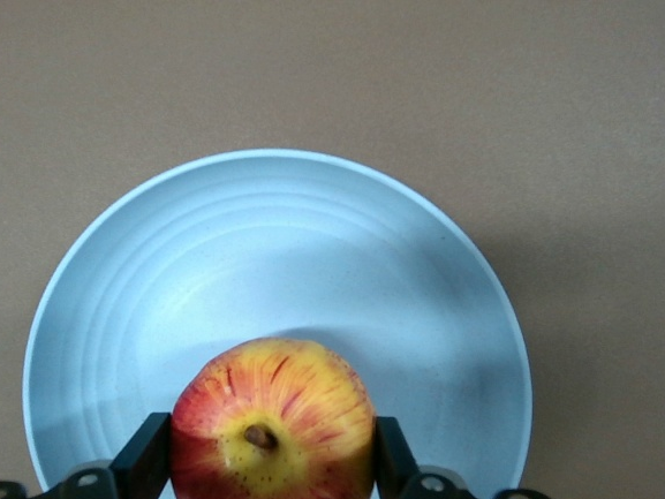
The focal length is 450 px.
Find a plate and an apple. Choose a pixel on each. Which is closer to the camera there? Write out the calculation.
Plate: at (273, 242), depth ≈ 18.8 cm
Apple: at (271, 444), depth ≈ 13.3 cm
Depths: 13.3 < 18.8
Closer: apple
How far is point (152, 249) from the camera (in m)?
0.186
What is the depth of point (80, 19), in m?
0.192
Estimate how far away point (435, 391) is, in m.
0.188
